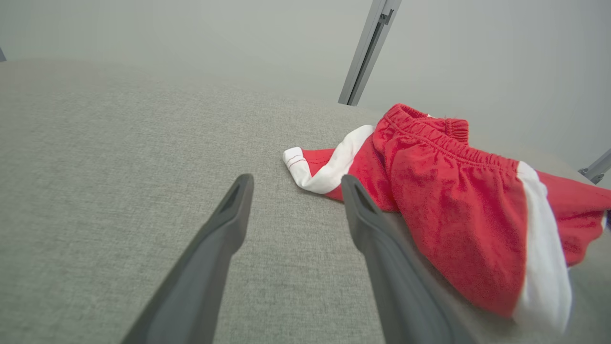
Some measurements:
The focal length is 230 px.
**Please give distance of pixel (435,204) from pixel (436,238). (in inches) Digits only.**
1.0

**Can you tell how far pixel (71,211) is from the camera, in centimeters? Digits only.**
14.8

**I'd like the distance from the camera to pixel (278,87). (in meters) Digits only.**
0.669

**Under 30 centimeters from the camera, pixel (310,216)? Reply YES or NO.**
YES.

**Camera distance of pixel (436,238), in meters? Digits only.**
0.174

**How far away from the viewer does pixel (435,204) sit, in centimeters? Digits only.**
17.6

